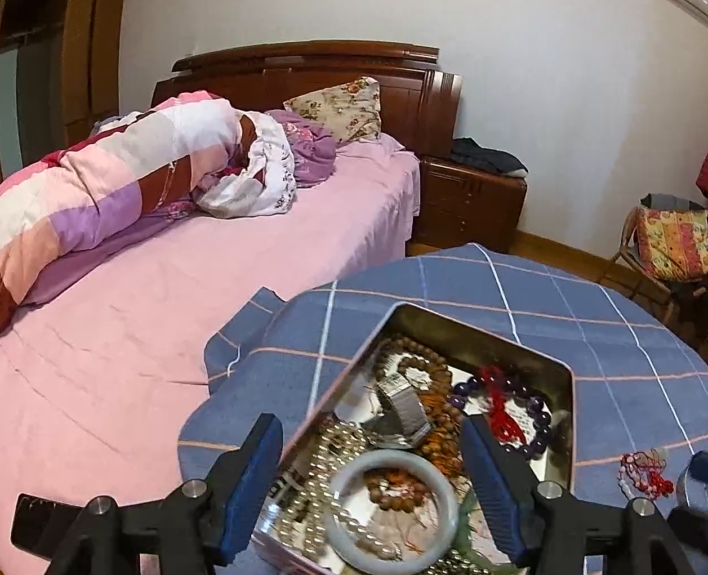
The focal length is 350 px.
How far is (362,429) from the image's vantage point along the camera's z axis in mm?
195

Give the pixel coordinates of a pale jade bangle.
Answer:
(392, 511)

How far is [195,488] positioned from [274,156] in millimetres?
1013

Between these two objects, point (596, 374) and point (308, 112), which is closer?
point (596, 374)

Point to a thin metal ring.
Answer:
(696, 491)

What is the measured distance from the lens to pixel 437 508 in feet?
0.533

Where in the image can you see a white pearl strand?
(321,472)

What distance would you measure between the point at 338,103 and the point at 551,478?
171.3 cm

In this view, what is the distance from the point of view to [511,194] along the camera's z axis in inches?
59.38

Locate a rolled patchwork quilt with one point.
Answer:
[74,213]

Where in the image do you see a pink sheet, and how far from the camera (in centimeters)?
(152,348), 45.0 centimeters

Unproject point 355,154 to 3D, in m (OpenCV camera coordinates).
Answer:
(0.001, -0.604, 1.487)

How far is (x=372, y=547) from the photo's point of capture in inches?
5.29

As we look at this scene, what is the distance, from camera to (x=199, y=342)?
0.473 metres

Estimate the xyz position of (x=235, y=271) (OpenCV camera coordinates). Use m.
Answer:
(-0.227, -0.035, 0.640)

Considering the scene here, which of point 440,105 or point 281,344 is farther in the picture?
point 440,105

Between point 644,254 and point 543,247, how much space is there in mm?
887

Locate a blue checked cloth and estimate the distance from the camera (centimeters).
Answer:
(620, 348), 30.2 centimeters

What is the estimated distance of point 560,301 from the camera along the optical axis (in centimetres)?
36.5

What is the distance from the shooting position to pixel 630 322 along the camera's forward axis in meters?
0.342

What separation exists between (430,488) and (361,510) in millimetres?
40

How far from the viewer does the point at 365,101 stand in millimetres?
1547

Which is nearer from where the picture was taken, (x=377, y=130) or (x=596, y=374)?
(x=596, y=374)
